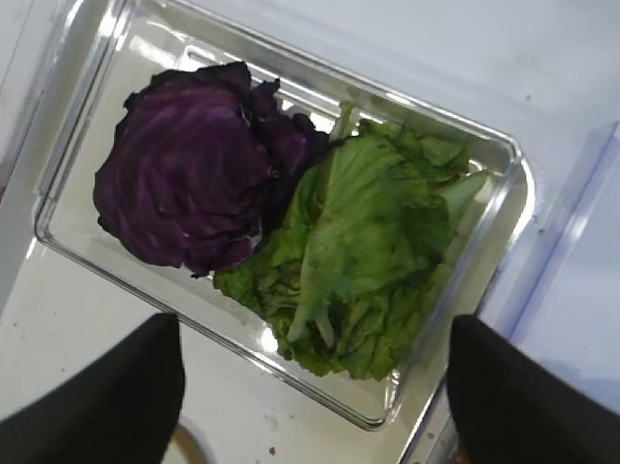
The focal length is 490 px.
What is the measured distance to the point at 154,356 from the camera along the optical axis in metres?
0.102

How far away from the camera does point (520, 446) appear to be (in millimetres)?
83

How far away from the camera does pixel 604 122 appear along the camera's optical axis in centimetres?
23.1

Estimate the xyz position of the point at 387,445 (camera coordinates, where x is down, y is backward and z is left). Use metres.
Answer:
(0.110, -0.258, -0.040)

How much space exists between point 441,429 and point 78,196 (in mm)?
240

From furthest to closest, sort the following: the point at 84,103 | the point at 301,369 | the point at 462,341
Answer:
the point at 84,103 → the point at 301,369 → the point at 462,341

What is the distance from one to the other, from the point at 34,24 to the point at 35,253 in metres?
0.137

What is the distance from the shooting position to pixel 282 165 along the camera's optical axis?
0.229m

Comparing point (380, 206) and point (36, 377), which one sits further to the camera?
point (36, 377)

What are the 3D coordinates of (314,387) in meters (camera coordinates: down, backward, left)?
(0.083, -0.266, -0.002)

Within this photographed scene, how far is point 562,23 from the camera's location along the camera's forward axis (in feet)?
0.762

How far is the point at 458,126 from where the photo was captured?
22.1 cm

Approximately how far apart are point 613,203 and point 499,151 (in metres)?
0.062

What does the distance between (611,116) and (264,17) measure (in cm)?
18.1

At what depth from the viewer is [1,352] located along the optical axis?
0.311m

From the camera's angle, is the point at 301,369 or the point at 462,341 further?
the point at 301,369

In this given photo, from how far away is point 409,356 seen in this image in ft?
0.799

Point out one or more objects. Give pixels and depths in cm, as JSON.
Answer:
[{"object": "cabbage", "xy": [188, 182], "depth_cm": 22.6}]
